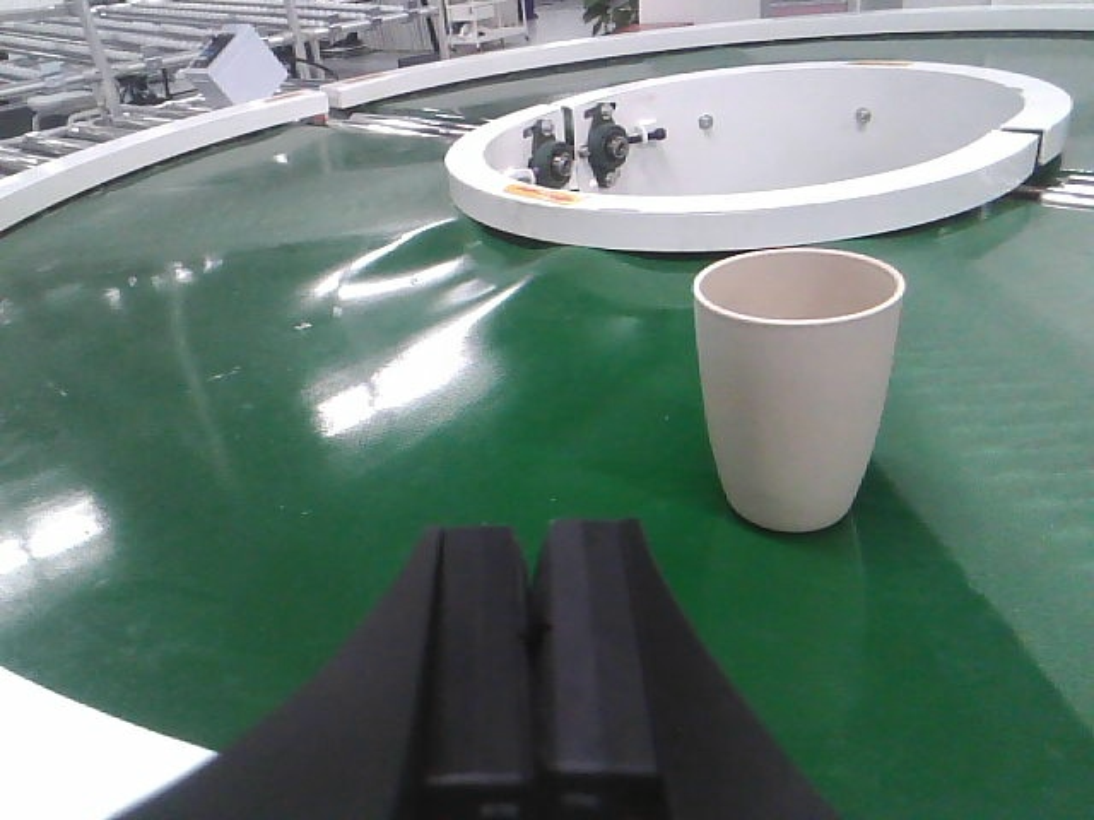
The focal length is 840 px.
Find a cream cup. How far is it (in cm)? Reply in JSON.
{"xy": [799, 386], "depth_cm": 30.9}
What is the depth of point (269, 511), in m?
0.409
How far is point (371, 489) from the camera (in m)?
0.416
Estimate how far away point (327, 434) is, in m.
0.471
